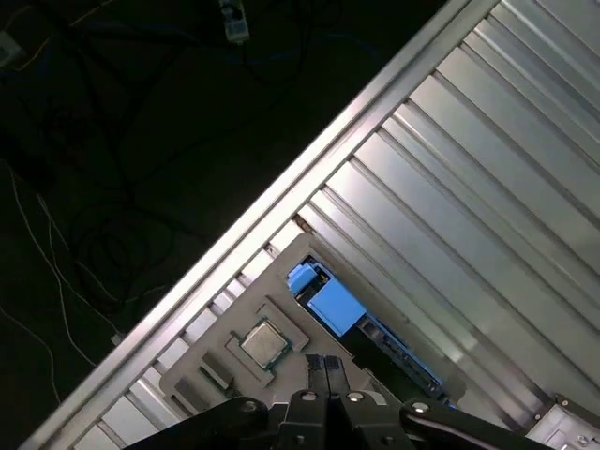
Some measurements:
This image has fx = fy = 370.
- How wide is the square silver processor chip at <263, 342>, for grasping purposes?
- 35 millimetres.
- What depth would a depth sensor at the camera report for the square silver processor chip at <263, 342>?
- 340 millimetres.
